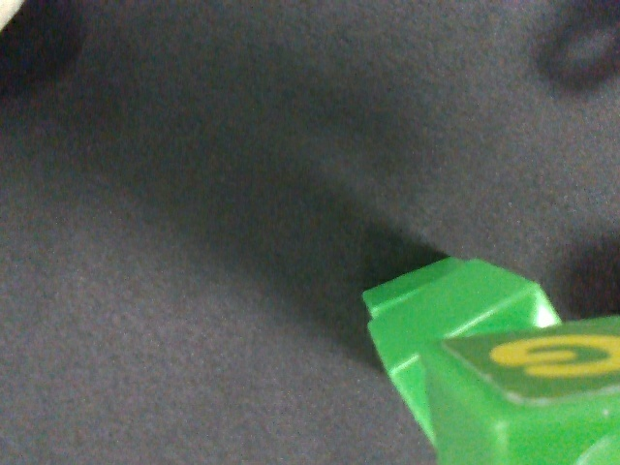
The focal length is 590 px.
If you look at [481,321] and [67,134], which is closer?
[481,321]

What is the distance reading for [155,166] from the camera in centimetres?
18.7

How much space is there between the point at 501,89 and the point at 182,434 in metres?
0.147

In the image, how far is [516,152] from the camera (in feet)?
0.602

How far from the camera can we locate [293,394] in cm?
18.6

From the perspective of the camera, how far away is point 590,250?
0.183 m

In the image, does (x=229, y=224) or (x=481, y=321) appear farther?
(x=229, y=224)

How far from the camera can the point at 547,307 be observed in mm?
106

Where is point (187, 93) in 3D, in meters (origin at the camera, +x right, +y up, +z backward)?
(-0.039, 0.044, -0.187)

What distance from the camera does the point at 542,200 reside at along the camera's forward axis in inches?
7.21

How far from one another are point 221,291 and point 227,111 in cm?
5.7

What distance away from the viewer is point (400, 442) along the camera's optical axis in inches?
7.27

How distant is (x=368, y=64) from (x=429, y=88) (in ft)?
0.067

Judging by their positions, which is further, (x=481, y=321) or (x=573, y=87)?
(x=573, y=87)

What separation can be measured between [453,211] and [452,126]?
2.7 cm

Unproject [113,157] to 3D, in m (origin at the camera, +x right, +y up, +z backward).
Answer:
(-0.063, 0.024, -0.188)

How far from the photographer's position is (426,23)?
18.5cm

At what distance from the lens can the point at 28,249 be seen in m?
0.189

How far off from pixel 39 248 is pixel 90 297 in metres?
0.023

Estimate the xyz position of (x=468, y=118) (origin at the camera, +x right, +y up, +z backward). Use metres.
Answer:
(0.049, 0.036, -0.184)

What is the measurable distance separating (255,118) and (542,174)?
0.091 m
